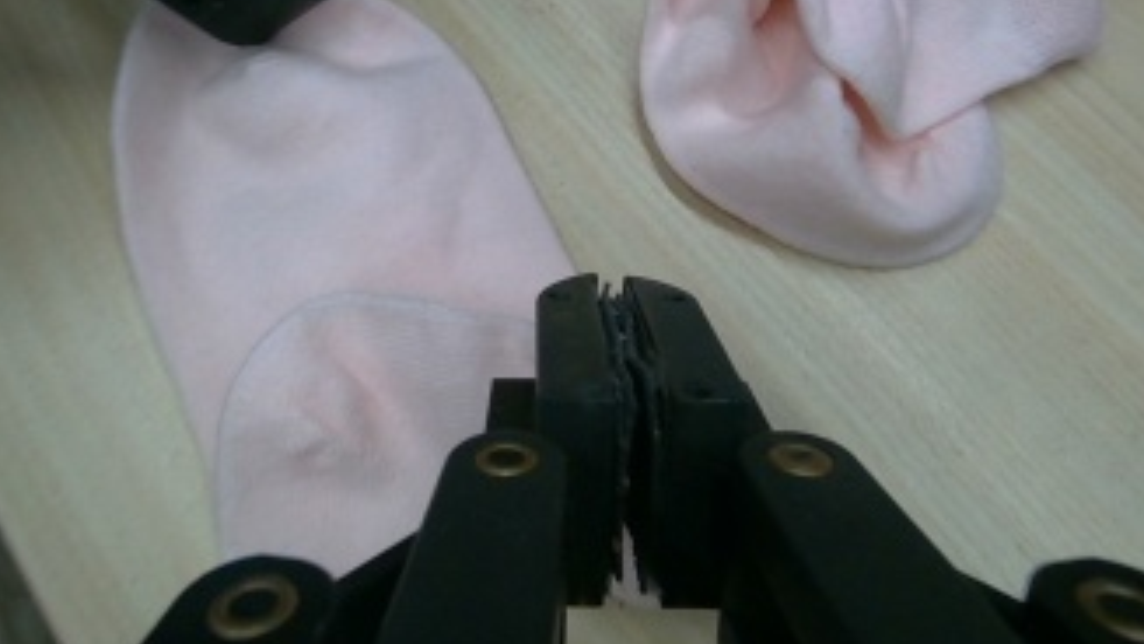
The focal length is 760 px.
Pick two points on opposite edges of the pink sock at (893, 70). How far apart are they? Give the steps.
Actual size ≈ 8.0 cm
Edge pixels: (641, 70), (1040, 70)
Size in pixels = 1040 - 641 = 399 px
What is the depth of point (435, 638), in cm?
5.0
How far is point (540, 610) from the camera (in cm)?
5.3
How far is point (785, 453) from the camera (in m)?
0.071
